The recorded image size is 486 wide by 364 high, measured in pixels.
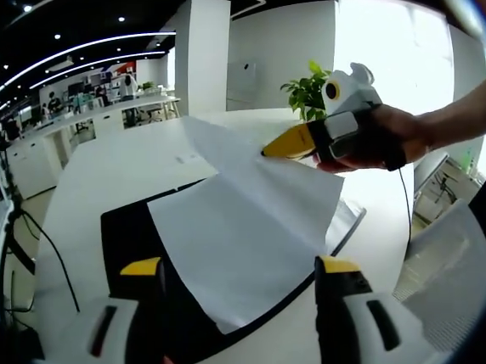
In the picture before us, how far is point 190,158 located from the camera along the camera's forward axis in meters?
0.517

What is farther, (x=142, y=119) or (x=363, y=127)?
(x=142, y=119)

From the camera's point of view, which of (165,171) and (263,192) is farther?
(165,171)

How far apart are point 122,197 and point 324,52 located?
287.4 centimetres

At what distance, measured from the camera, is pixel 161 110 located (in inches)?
137.31

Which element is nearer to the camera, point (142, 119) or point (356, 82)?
point (356, 82)

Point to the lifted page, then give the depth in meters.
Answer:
(247, 230), 0.286 meters

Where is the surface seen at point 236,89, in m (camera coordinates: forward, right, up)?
(3.296, -0.123, 1.875)

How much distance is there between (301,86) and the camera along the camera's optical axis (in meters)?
0.802

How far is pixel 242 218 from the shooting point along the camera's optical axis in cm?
30.9

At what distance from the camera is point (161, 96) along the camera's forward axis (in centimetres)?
248.8

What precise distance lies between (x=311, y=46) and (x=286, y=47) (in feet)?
1.480

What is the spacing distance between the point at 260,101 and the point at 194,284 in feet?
10.912

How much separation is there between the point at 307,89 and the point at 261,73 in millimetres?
2501

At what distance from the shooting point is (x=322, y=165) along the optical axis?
0.179m

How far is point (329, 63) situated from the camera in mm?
1940

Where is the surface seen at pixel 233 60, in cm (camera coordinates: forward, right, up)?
(313.9, -19.4, 254.5)

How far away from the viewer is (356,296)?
55 mm
